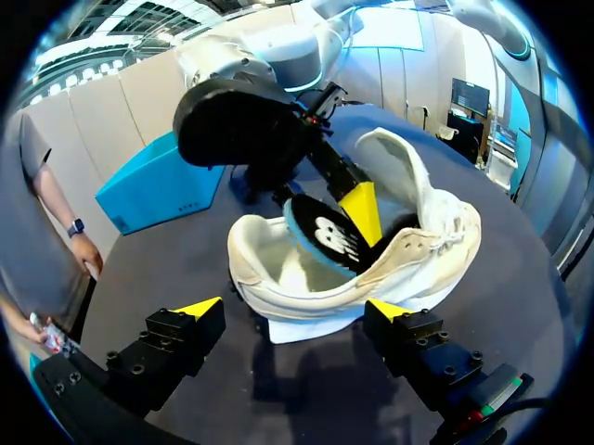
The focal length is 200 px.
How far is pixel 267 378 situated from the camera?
0.147 metres

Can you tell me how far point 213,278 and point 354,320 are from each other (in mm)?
184

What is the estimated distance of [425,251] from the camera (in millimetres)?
111

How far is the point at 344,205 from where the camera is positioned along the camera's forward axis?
0.402ft

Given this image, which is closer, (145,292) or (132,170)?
(145,292)

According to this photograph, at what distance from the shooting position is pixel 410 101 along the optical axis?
1578mm

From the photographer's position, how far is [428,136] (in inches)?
17.96

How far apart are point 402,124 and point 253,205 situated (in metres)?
0.589

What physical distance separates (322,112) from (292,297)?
129 millimetres

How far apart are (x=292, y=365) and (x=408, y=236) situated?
15.3cm

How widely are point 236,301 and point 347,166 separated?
0.190 meters

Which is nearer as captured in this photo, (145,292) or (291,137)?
(291,137)

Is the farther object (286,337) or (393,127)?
(393,127)

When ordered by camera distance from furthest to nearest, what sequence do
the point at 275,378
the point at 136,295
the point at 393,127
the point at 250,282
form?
the point at 393,127 → the point at 136,295 → the point at 275,378 → the point at 250,282

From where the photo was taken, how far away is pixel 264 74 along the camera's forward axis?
16.2cm

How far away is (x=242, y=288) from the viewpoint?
0.429 ft

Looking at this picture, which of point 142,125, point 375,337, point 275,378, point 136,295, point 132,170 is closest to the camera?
point 375,337

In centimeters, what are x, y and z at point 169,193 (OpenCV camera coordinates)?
(-24.6, -6.7, 32.5)

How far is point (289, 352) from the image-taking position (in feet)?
0.539

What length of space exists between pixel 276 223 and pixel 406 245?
4.08 inches

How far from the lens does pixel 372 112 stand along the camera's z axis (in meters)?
0.683

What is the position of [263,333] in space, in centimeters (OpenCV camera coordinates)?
(-3.3, 11.1, 18.3)

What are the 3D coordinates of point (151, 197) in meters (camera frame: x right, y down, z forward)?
(-0.293, -0.062, 0.321)
